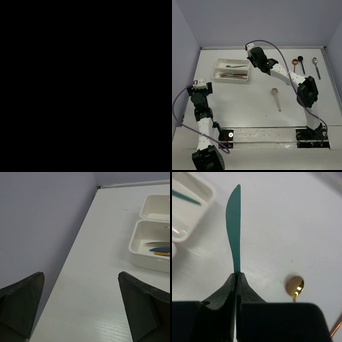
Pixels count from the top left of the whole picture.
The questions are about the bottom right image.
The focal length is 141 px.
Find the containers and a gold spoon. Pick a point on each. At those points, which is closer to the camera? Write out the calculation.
Containers: pixel (201, 193), depth ≈ 23.8 cm
Gold spoon: pixel (295, 286), depth ≈ 27.7 cm
Compare the depths: 23.8 < 27.7
Closer to the camera: containers
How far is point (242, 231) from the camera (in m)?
0.27
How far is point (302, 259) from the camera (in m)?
0.29
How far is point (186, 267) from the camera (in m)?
0.25
